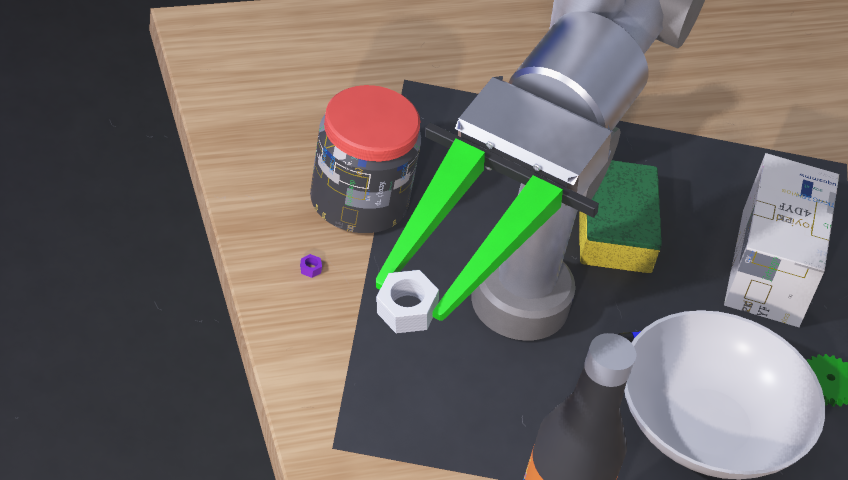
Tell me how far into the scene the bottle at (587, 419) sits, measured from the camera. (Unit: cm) 120 cm
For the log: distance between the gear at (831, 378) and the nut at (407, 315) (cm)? 53 cm
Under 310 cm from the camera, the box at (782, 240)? yes
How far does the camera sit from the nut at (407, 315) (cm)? 109 cm
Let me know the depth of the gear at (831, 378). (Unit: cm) 150 cm
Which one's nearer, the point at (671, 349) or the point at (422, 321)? the point at (422, 321)
